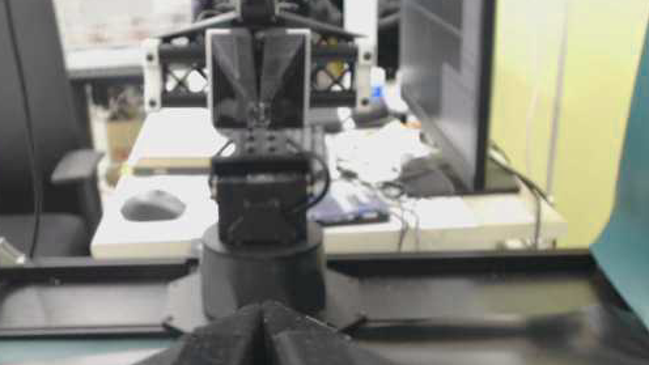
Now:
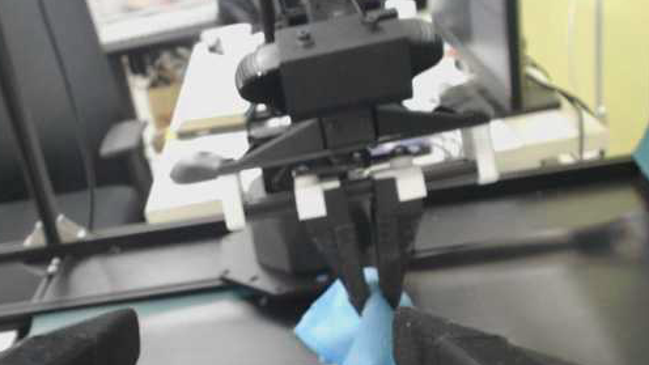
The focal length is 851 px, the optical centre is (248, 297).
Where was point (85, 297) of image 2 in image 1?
[17, 328]
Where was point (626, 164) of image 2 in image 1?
[582, 256]
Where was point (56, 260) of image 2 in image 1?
out of view
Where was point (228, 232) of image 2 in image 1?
[175, 277]
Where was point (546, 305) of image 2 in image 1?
out of view
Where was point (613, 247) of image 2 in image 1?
[567, 340]
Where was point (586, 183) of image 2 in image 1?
[542, 271]
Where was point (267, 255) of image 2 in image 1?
[214, 307]
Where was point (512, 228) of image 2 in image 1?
[466, 308]
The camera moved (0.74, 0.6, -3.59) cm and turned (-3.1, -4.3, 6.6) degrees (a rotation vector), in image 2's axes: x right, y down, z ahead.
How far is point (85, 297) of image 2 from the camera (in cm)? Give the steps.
Same point in image 1: (17, 328)
Lens distortion: small
Without the rotation = (17, 328) rotated by (3.1, 4.3, -6.6) degrees = (87, 304)
Disparity in y = 304 - 297 = 7 px, too small to triangulate
Depth ~ 82.8 cm
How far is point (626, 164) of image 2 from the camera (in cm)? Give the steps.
Same point in image 1: (582, 256)
Lens distortion: small
Without the rotation = (582, 256) rotated by (3.1, 4.3, -6.6) degrees = (650, 164)
Disparity in x = 650 - 626 = 24 px
Pixels from centre = 650 - 248 = 402 px
Depth = (focal length * move right - pixels from centre * move ahead) / disparity = (851 * 0.74 - 402 * (-3.59)) / 24 = (629.74 - (-1443.18)) / 24 = 2072.92 / 24 = 86.4 cm
